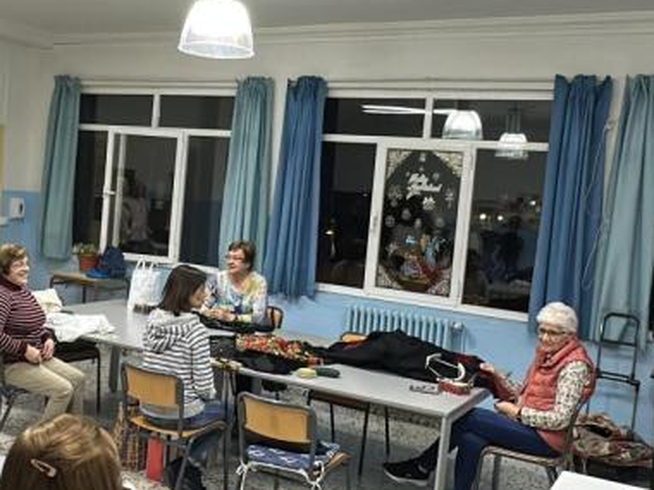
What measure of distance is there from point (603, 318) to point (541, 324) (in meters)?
1.58

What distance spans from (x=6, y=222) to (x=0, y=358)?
379 centimetres

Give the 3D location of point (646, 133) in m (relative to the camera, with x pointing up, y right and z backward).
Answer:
(0.71, 1.99, -5.37)

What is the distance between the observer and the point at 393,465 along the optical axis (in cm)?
442

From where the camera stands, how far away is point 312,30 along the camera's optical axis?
642cm

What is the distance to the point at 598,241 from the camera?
218 inches

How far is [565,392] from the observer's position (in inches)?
155

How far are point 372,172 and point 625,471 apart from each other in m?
2.76

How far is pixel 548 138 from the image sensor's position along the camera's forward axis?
579 cm

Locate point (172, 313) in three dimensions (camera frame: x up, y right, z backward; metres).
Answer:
(-0.45, -1.02, -5.27)

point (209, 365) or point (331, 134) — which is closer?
point (209, 365)

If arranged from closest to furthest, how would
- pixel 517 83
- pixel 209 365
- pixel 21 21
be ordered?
pixel 209 365 < pixel 517 83 < pixel 21 21

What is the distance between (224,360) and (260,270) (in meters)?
2.30

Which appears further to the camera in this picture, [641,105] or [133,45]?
[133,45]

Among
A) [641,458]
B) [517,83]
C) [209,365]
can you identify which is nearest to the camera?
[209,365]

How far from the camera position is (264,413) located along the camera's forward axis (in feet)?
11.5

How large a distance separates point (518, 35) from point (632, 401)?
255 centimetres

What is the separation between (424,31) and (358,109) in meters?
0.79

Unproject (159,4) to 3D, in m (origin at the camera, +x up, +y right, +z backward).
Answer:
(1.79, -1.26, -5.96)

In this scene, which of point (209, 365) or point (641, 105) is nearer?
point (209, 365)

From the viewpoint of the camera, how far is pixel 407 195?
6.34m

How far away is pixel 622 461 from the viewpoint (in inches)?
191

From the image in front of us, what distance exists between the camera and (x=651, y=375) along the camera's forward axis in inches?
209
